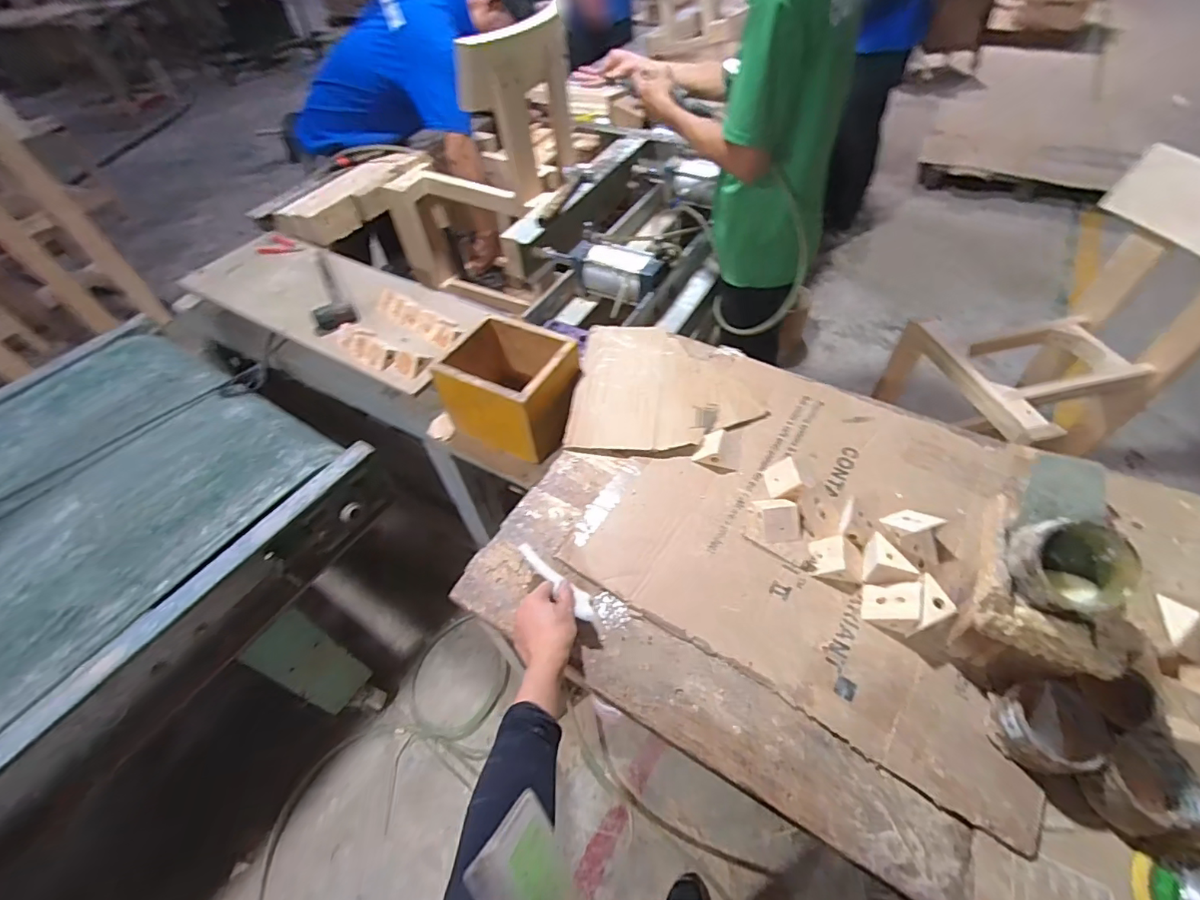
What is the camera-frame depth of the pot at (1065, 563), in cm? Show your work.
Opposite edges: (1007, 569), (1142, 569)
Real size across the line of sight ≈ 12.8 cm
Size in pixels = 1142 - 1007 = 135 px
Focal length ≈ 510 px
Depth = focal length · real size / size in pixels = 510 · 12.8 / 135 = 48.4 cm
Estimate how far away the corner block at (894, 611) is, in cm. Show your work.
Opposite edges: (860, 609), (921, 609)
Real size across the line of sight ≈ 7.7 cm
Size in pixels = 921 - 860 = 61 px
Depth = focal length · real size / size in pixels = 510 · 7.7 / 61 = 64.4 cm
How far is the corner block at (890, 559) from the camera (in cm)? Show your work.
Opposite edges: (862, 571), (919, 571)
Real size across the line of sight ≈ 7.4 cm
Size in pixels = 919 - 862 = 57 px
Depth = focal length · real size / size in pixels = 510 · 7.4 / 57 = 66.2 cm
